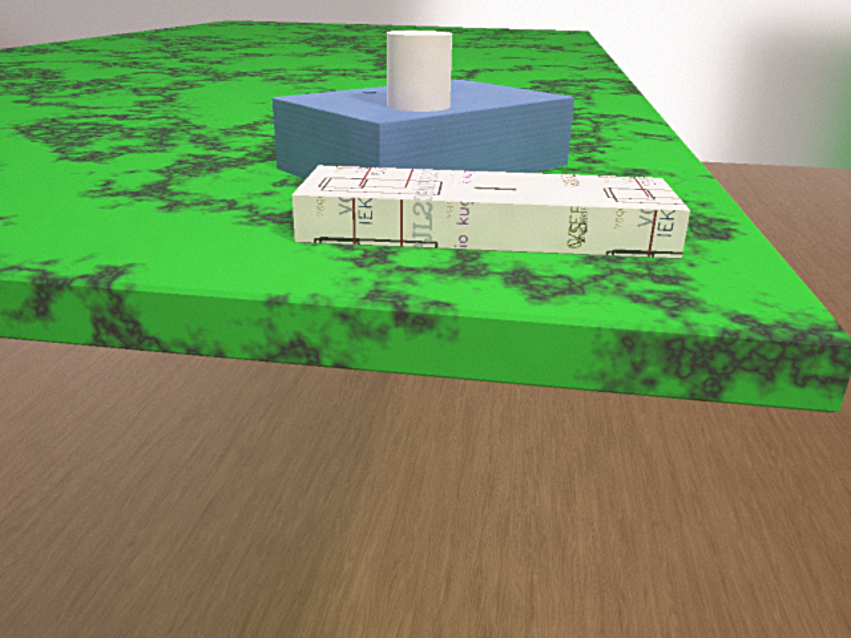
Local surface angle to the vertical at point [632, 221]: 0°
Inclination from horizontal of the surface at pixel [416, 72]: 90°
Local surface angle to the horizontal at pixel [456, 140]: 90°
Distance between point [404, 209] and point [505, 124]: 14 cm
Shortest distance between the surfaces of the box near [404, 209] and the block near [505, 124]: 1 cm
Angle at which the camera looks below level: 25°
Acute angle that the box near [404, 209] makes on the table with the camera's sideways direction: 4°
